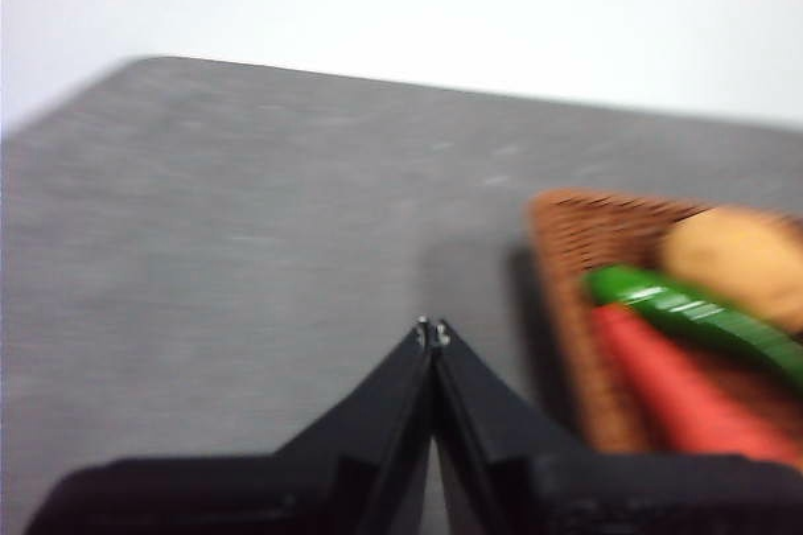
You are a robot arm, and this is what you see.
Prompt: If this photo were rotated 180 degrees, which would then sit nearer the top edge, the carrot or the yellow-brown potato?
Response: The carrot.

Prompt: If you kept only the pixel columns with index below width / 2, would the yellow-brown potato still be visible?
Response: No.

